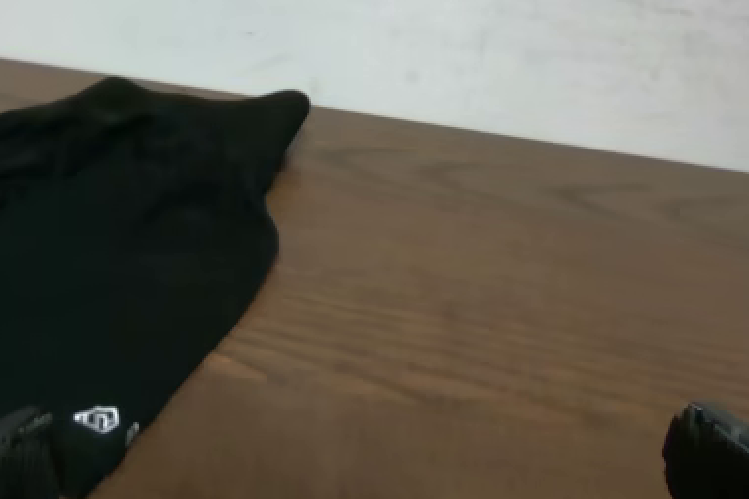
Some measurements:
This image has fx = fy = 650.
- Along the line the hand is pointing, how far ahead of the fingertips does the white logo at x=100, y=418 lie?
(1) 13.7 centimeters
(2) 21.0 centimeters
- 1
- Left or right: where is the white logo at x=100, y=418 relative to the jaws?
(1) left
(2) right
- 1
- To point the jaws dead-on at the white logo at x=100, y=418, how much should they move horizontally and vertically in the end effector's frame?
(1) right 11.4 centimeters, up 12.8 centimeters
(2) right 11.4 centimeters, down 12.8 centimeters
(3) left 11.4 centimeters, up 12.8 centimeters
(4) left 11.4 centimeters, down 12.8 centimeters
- 4
